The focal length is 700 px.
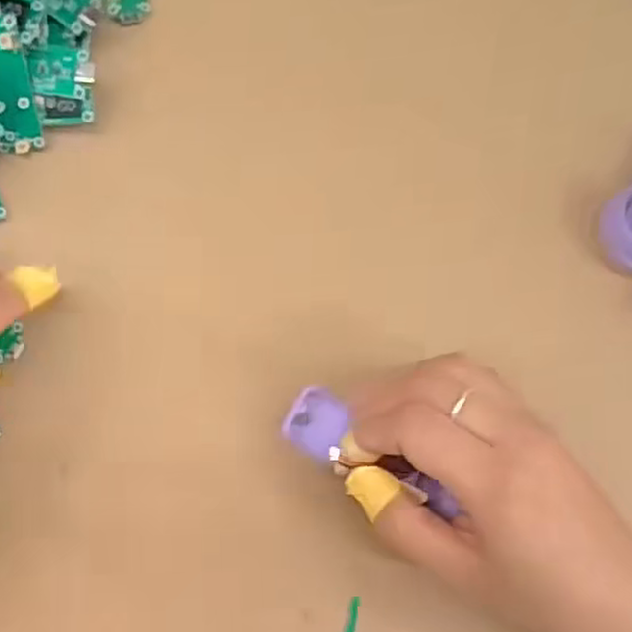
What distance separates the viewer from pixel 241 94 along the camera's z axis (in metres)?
0.34

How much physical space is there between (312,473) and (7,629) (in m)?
0.14

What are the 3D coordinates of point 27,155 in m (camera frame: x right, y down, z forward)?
(-0.121, -0.065, 0.289)

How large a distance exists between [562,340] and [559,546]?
0.12 meters

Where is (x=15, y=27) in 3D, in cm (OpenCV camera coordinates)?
(-11.6, -10.7, 27.0)

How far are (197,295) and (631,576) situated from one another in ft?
0.63

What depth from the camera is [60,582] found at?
0.26m

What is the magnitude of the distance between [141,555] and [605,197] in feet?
0.86

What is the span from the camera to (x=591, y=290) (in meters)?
0.35

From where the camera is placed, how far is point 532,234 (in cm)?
35.4

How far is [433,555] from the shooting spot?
255mm

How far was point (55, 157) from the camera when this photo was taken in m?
0.29

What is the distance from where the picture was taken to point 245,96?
1.111ft

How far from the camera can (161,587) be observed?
0.27m

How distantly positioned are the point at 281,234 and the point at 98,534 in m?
0.16

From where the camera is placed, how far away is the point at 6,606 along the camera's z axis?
0.815ft

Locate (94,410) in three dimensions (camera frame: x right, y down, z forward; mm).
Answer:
(-92, 40, 276)

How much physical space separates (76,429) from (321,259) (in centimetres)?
13.3
